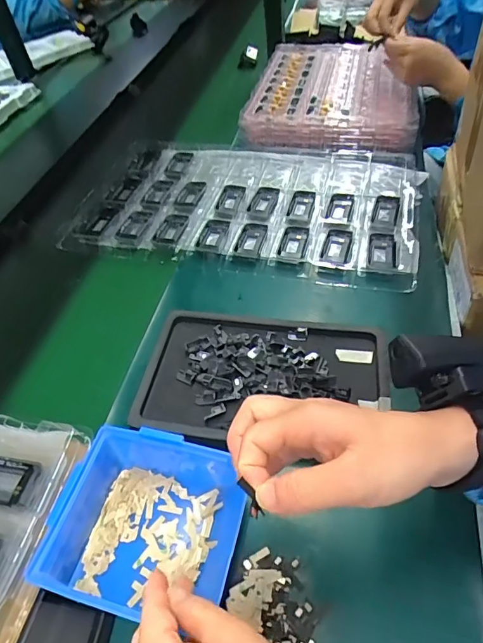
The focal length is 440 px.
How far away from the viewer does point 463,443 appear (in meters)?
0.24

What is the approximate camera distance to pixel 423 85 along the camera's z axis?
2.726 ft

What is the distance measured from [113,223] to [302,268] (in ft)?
1.00

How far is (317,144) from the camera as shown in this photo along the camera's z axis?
2.503 feet

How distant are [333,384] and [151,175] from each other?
516 millimetres

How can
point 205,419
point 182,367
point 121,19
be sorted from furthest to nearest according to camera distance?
point 121,19 > point 182,367 > point 205,419

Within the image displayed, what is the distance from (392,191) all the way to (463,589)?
556 millimetres

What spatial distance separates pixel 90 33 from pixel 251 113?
98.3cm

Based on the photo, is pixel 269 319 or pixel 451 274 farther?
pixel 451 274

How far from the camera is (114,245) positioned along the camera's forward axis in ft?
2.10

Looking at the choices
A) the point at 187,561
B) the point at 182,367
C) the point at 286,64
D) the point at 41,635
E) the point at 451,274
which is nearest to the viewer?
the point at 41,635

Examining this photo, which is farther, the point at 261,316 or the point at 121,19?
the point at 121,19

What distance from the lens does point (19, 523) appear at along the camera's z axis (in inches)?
13.01

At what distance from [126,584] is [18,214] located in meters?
0.58

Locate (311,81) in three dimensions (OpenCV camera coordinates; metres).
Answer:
(0.136, -0.468, 0.851)

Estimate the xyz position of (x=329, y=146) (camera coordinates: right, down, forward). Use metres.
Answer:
(0.152, -0.304, 0.758)

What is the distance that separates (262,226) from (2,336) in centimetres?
40.0

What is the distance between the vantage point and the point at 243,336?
492 mm

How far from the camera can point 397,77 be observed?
80.3 centimetres

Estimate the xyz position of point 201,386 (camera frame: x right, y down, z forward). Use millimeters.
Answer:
(-41, 67, 452)

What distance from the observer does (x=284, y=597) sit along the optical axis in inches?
13.16

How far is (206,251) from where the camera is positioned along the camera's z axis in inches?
24.06

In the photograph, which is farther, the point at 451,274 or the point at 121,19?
the point at 121,19
